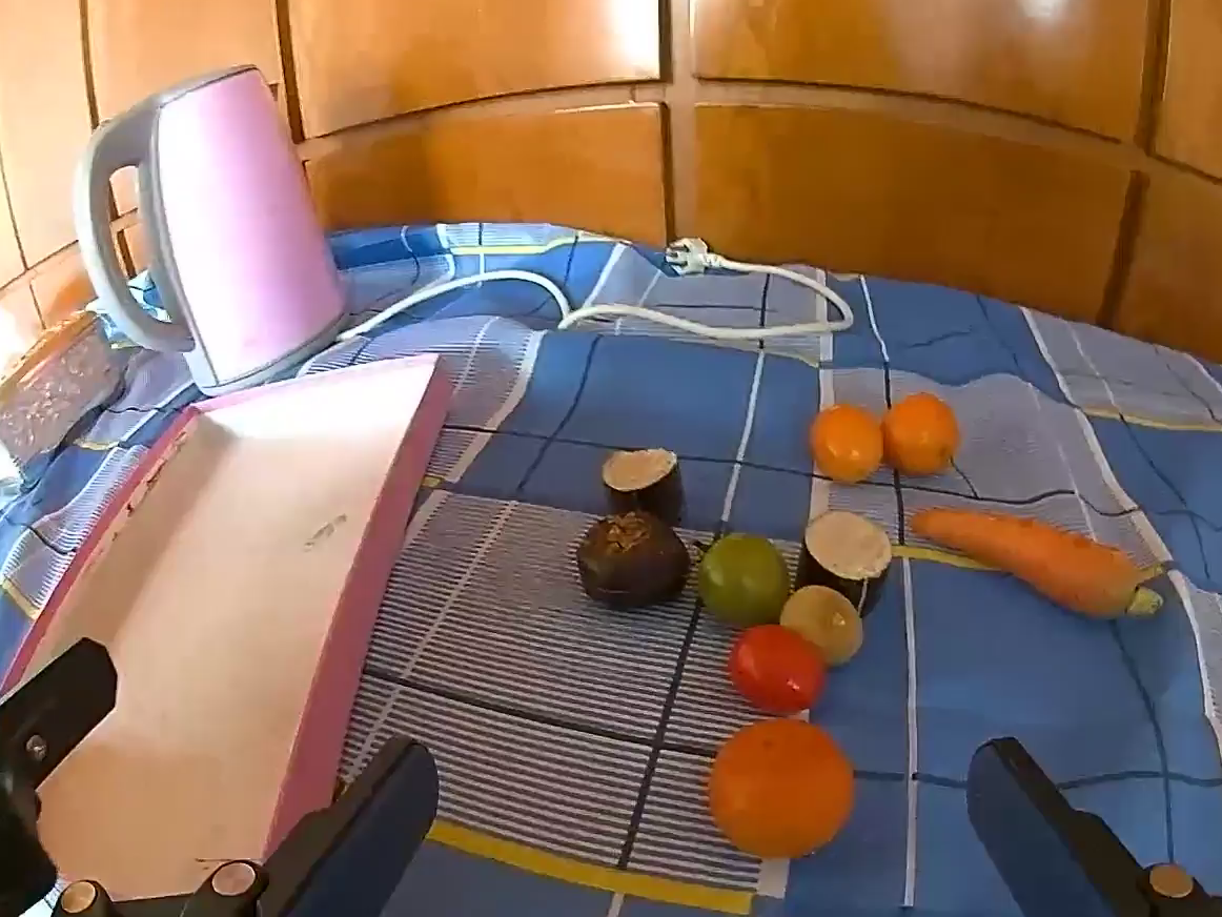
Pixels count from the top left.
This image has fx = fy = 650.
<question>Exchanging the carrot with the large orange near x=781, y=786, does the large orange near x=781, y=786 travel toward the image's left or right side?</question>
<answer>right</answer>
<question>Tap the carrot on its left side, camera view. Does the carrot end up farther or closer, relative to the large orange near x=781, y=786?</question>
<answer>farther</answer>
